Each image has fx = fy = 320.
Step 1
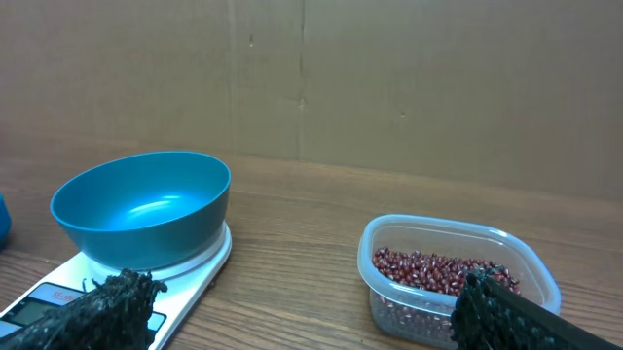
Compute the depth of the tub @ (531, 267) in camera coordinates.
About 28.4 cm.
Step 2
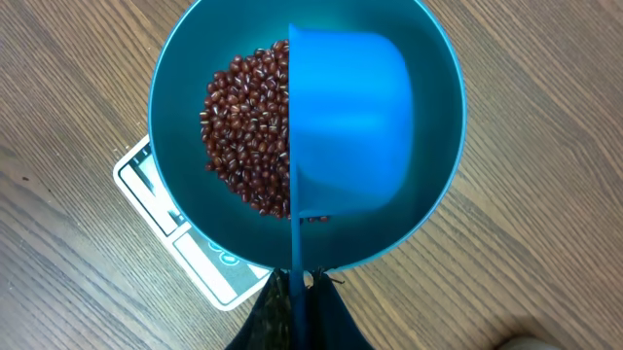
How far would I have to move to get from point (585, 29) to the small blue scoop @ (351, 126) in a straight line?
About 24.1 cm.
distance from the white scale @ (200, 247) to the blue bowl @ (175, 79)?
About 13.6 cm.
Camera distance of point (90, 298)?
About 27.6 cm.
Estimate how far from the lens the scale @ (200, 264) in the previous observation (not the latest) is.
About 33.0 cm.
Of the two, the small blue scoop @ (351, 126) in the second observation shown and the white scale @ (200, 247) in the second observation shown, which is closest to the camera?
The small blue scoop.
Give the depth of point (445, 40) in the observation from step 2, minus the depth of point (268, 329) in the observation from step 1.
-13.4 cm.
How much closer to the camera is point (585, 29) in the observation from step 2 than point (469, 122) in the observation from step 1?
29.4 cm.
